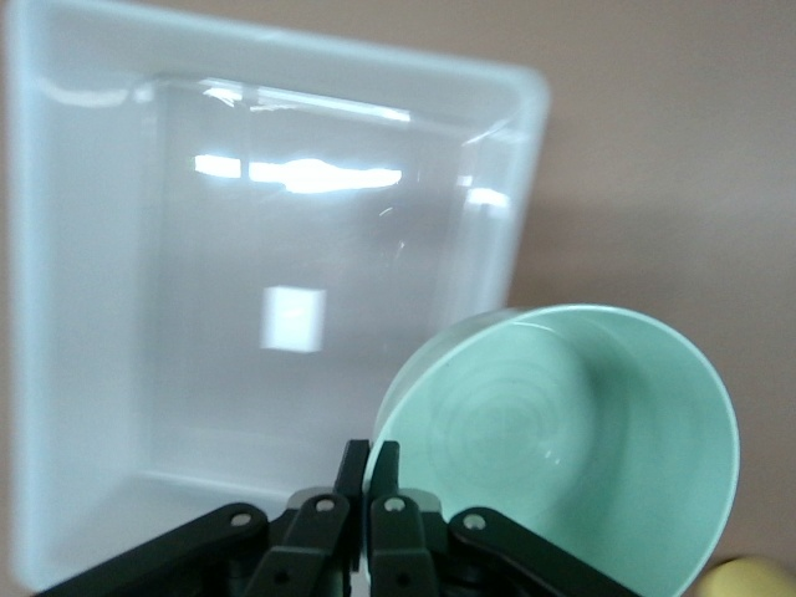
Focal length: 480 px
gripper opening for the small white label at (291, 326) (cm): 4.4
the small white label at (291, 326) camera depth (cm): 35.0
